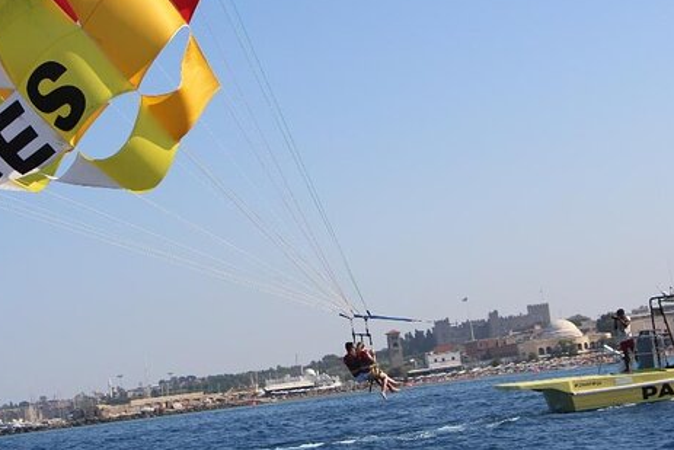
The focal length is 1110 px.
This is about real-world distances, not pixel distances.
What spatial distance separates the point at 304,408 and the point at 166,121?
63.0m

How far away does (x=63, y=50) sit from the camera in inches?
493

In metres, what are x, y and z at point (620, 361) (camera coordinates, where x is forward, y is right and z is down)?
(29.15, 7.34, 3.55)

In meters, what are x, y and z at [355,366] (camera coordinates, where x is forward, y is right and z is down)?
(17.17, 0.29, 2.18)

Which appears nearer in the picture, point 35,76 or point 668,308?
point 35,76

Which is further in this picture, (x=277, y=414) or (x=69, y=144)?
(x=277, y=414)

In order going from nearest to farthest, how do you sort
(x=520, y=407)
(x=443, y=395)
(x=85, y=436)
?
(x=520, y=407) → (x=443, y=395) → (x=85, y=436)

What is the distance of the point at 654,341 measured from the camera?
27.1 meters

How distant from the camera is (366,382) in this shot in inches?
681

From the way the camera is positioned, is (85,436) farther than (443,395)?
Yes

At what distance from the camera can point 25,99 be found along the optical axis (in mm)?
12509

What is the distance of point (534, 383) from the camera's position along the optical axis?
26.3 m

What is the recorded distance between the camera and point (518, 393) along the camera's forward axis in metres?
48.0

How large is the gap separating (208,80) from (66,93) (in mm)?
2146

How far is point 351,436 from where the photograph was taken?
91.3 ft

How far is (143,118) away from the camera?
1376 cm

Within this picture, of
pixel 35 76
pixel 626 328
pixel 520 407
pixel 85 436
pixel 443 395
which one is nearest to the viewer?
pixel 35 76

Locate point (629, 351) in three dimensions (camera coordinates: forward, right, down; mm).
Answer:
(27205, 7062, 3062)

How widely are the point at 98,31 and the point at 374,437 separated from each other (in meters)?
15.6

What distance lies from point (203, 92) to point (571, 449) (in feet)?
28.4

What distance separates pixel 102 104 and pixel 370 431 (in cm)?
1825

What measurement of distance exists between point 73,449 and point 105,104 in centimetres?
3792

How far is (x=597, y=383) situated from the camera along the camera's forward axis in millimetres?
26186
